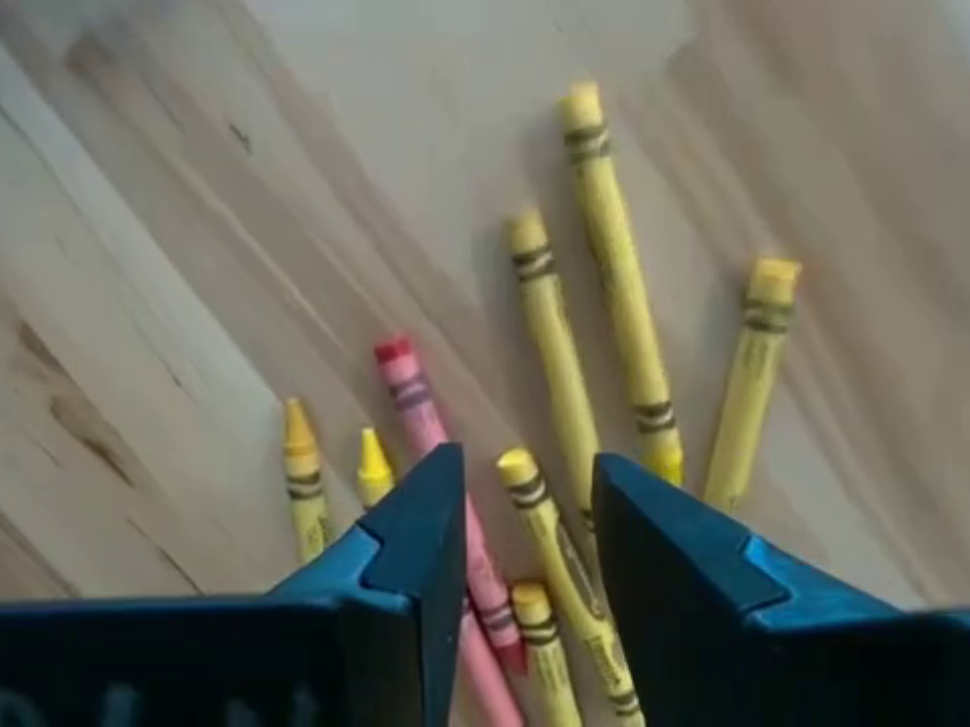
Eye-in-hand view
Measured along the approach axis, the fingertips are short of the pink crayon located at 397,356 by 5 cm.
Measured along the approach axis, the fingertips are short of the yellow crayon located at 768,295 by 4 cm.
Aligning the TCP with the yellow crayon located at 768,295 requires a shift to the right.
On the wrist cam picture, the yellow crayon located at 768,295 is away from where the fingers aim, vertically, by 2 cm up.
Relative to my fingers, the pink crayon located at 397,356 is on my left.
